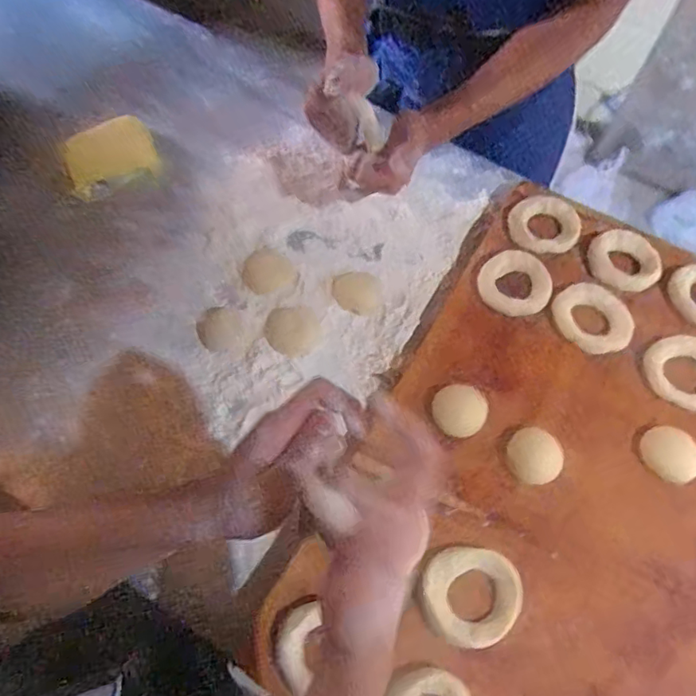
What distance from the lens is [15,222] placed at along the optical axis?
25.46 inches

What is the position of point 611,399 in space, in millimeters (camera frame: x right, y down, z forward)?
(270, 53, 570)

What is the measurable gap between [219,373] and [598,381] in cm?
40.2

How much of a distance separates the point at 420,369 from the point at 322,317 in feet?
0.425

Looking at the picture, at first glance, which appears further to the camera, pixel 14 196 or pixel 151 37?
pixel 151 37

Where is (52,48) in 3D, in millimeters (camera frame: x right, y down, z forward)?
(-496, -502, 932)

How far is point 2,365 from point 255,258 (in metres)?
0.300

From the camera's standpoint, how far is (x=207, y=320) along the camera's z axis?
62.8 centimetres

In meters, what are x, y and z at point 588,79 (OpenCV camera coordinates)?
(0.777, -0.870, 1.797)

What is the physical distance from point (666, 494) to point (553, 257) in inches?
10.95

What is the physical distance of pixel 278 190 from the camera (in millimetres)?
721

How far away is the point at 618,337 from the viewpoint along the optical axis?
0.590 m

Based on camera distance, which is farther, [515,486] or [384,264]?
[384,264]

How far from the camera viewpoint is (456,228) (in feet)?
2.281

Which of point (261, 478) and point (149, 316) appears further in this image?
point (149, 316)

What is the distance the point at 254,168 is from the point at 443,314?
32.0 centimetres

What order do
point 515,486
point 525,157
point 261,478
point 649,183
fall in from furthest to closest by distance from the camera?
1. point 649,183
2. point 525,157
3. point 515,486
4. point 261,478

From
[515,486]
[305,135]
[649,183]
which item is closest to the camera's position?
[515,486]

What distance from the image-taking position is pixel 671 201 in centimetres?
186.4

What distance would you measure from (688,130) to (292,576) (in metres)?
1.847

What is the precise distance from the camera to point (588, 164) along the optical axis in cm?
203.4

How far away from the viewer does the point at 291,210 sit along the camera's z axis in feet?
2.292

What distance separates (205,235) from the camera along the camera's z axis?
65.7 centimetres
